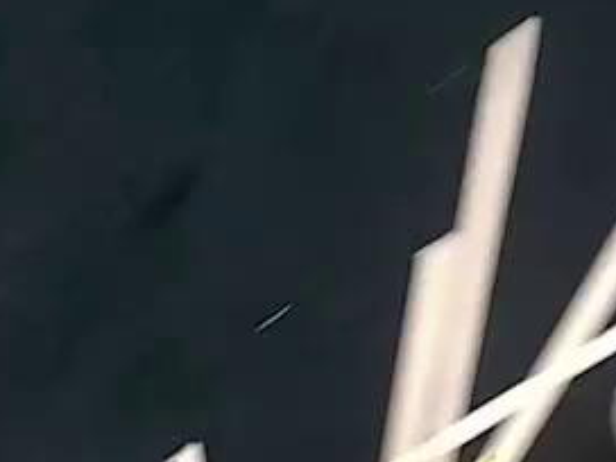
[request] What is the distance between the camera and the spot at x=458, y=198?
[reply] The spot at x=458, y=198 sits about 28.0 centimeters away.
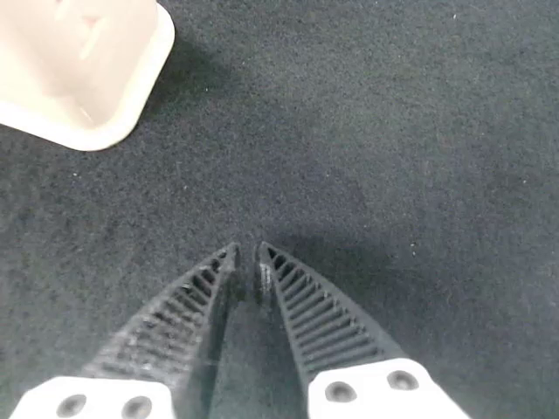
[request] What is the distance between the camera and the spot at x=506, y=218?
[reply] The spot at x=506, y=218 sits about 14.6 centimeters away.
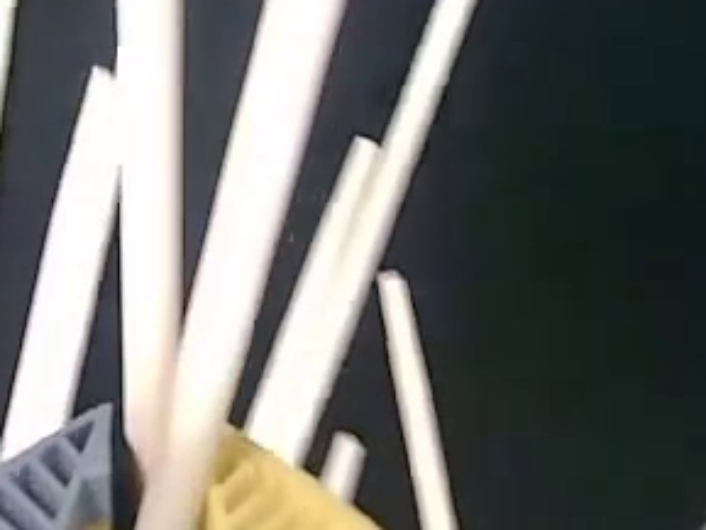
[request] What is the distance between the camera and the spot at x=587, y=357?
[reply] The spot at x=587, y=357 sits about 22.8 centimeters away.
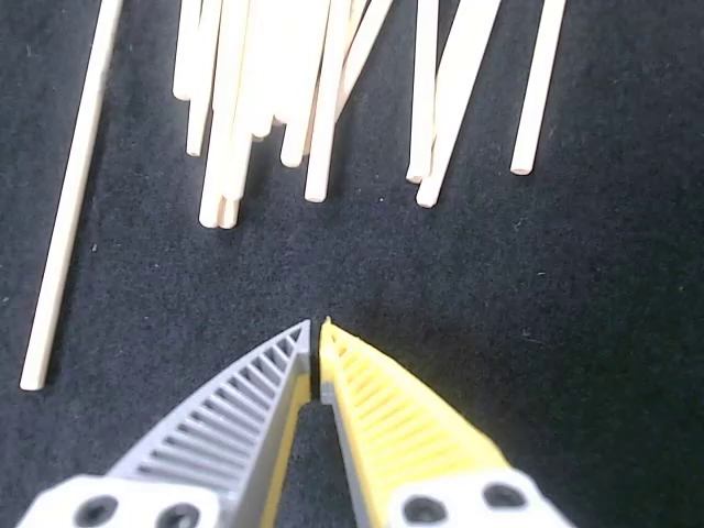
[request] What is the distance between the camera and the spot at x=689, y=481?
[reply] The spot at x=689, y=481 sits about 13.2 centimeters away.
